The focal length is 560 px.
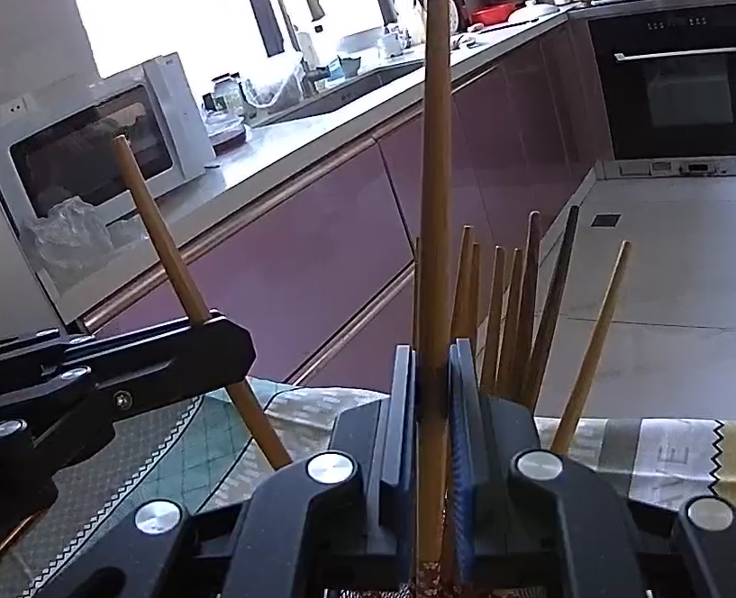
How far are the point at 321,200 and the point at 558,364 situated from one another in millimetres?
816

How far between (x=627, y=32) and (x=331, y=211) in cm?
156.3

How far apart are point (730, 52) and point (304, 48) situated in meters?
1.57

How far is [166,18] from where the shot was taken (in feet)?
4.62

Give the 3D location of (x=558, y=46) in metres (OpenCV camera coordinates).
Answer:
(0.733, -0.972, 1.893)

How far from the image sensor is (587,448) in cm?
31.0

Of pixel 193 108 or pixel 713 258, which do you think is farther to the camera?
pixel 713 258

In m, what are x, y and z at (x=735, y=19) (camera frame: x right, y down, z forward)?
(1.342, -0.998, 1.508)

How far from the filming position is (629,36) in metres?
1.81

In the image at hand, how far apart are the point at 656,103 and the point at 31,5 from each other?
2191mm

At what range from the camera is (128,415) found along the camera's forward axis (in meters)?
0.13

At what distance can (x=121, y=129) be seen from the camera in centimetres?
86.9

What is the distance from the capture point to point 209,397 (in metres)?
0.50

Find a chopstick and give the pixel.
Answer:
[433,179]

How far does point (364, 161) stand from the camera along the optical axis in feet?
3.69

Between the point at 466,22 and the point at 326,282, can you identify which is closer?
the point at 326,282

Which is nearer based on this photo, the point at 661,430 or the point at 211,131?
the point at 661,430

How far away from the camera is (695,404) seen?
1.13 meters
